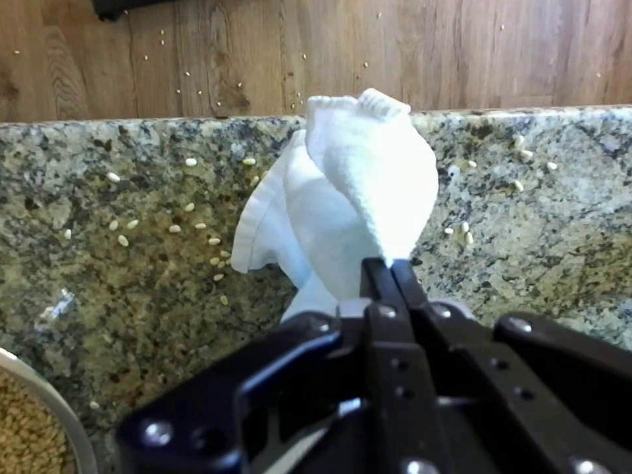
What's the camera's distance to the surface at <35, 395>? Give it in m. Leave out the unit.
0.364
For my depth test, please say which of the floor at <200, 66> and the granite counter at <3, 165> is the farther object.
floor
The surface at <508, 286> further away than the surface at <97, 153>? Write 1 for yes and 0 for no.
1
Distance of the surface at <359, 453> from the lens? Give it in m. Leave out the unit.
0.083
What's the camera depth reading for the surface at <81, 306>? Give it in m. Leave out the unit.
0.376
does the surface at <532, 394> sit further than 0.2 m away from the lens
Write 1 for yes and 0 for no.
0
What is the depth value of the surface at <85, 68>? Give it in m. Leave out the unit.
1.136
